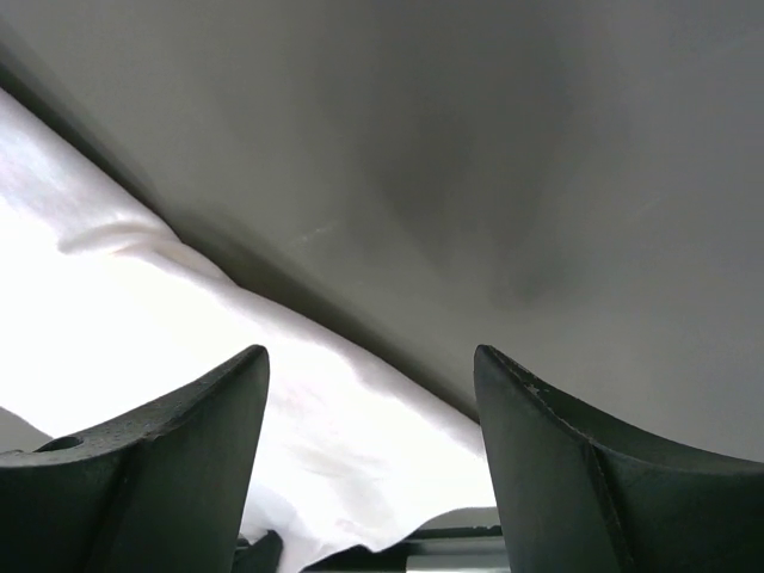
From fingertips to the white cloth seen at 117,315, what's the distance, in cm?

13.4 cm.

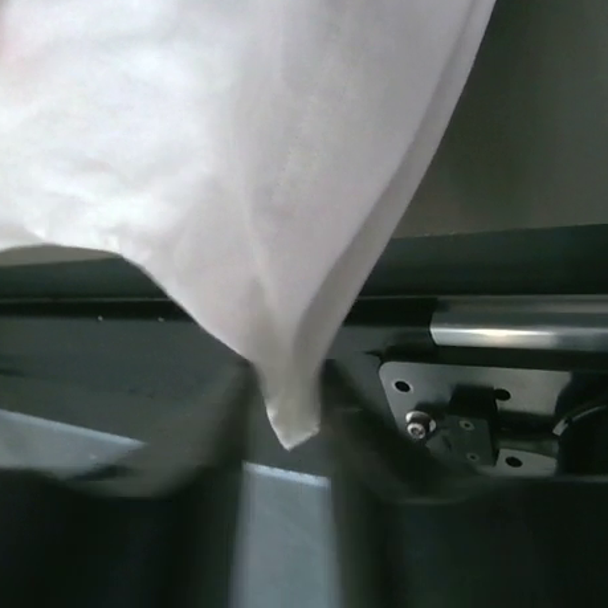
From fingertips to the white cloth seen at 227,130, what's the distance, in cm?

8.2 cm.

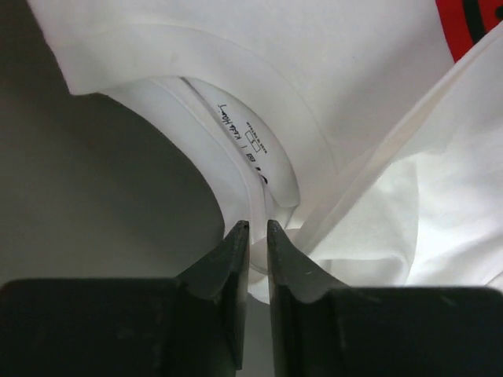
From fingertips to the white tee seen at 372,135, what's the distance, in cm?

7.9 cm.

